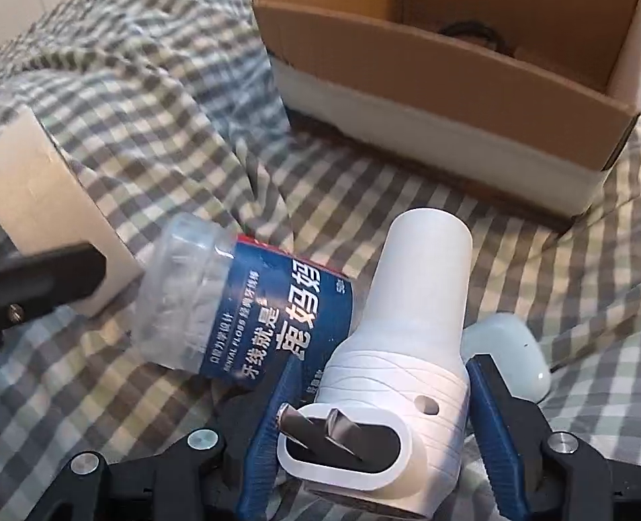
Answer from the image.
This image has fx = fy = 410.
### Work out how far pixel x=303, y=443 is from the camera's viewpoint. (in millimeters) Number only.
87

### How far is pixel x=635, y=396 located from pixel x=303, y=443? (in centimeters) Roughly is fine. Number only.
12

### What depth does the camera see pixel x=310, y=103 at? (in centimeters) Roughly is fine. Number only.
26

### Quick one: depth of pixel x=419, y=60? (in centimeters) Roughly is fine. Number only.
18

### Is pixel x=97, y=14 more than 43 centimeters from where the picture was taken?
Nope

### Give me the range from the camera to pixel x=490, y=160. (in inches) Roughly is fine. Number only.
8

